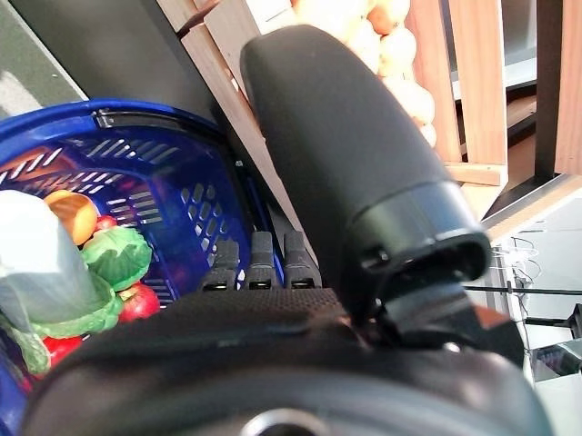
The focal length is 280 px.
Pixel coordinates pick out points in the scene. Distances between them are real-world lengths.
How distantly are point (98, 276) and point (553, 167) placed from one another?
740 mm

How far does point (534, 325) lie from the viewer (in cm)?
171.4

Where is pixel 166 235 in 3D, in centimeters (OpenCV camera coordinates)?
(-19.9, 3.7, 45.8)

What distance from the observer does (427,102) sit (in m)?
0.453

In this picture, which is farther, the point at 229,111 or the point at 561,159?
the point at 561,159

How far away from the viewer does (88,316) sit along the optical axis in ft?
1.204

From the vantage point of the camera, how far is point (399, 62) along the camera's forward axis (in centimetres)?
39.4

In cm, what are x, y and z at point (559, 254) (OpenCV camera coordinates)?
(167.4, 25.6, 168.9)

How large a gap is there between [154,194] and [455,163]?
0.539 metres

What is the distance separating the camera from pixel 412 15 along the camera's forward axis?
41.7cm

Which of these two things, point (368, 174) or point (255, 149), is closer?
point (368, 174)

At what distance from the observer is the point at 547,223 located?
1.731m

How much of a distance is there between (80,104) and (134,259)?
0.261 meters

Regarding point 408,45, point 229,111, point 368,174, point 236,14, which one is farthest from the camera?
point 408,45

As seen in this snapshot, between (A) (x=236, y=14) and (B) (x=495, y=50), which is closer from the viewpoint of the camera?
(A) (x=236, y=14)

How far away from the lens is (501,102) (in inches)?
16.83

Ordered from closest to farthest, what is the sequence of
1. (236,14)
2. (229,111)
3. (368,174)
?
(368,174) < (236,14) < (229,111)

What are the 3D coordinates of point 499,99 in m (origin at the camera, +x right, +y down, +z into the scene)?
(0.327, -0.176, 0.426)

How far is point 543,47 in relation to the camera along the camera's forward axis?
0.380 metres

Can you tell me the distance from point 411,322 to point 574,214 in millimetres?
2440

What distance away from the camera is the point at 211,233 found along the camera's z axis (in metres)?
0.421

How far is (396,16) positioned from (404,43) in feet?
0.122

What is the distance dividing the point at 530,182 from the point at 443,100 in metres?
0.220
